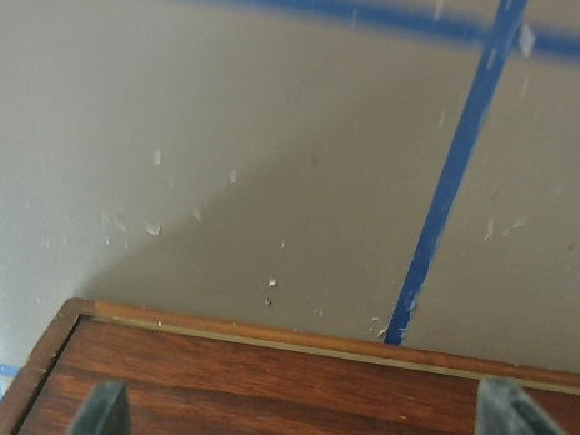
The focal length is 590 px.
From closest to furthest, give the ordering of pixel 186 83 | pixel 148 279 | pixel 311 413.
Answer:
pixel 186 83, pixel 311 413, pixel 148 279

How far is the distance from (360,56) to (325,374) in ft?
0.513

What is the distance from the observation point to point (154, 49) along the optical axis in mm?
249

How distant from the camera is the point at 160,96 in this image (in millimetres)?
260

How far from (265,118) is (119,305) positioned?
0.136m

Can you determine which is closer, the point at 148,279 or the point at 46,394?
the point at 46,394

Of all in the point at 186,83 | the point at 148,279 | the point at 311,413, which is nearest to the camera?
the point at 186,83

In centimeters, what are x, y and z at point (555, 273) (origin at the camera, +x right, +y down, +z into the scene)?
(12.9, 2.7, 28.9)

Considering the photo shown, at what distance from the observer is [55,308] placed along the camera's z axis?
0.329m

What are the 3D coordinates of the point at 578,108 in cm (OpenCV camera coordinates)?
(11.8, -4.5, 24.8)

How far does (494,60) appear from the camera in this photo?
241 mm

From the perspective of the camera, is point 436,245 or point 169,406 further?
point 436,245

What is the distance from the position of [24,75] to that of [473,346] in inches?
10.33

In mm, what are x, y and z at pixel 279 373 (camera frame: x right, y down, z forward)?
(-5, 79, 295)

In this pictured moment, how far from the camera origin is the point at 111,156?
0.908 feet

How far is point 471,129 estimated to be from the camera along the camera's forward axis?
25.6 cm

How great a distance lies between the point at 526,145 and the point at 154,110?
0.164 meters

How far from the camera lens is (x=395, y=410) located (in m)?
0.287

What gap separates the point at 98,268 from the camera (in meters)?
0.311

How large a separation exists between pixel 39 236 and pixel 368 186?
17.4 cm

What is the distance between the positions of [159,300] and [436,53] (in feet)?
0.620

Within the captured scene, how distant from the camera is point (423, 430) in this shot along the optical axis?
0.279 metres

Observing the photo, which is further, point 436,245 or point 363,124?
point 436,245
